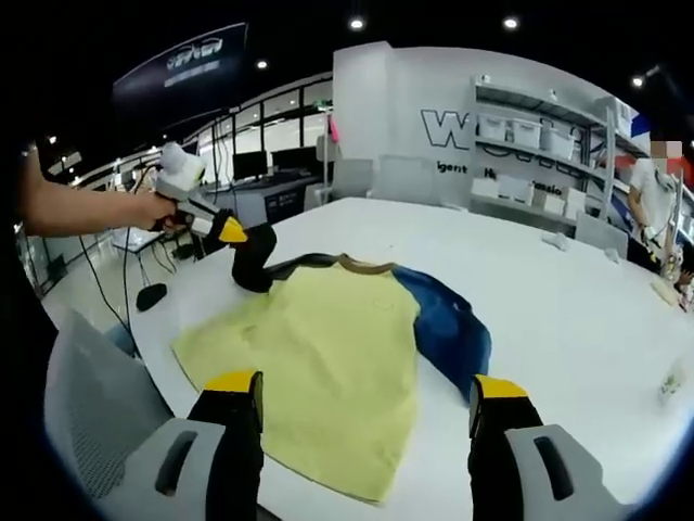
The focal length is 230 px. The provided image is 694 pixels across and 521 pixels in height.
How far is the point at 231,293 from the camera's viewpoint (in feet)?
1.377

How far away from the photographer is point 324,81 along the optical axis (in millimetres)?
2795

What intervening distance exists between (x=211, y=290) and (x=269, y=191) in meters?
1.966

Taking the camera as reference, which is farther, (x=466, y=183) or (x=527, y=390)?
(x=466, y=183)

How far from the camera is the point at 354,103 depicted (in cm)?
222.6

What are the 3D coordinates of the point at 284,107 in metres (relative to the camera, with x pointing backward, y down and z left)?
(-3.292, -3.040, 1.404)

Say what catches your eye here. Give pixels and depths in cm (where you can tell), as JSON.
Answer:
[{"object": "blue sleeve", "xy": [450, 325], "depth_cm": 32.0}, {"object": "dark sleeve", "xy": [255, 266], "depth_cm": 39.0}, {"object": "white desk", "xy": [565, 315]}, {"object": "brown collar", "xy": [358, 265], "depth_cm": 49.3}, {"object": "garment", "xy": [325, 359], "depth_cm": 27.8}]

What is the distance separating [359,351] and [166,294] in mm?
483

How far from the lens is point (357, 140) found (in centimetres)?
242.0

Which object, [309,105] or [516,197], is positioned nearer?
[516,197]

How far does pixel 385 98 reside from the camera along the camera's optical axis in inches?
82.06

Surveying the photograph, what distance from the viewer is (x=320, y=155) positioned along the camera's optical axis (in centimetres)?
255.9

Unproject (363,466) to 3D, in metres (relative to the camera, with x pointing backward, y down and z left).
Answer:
(-0.158, 0.182, -0.003)

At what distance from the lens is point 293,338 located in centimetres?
30.4

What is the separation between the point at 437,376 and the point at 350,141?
2779 millimetres

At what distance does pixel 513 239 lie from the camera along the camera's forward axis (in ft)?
2.304

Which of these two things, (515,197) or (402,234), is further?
(515,197)

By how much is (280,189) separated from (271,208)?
23.2cm
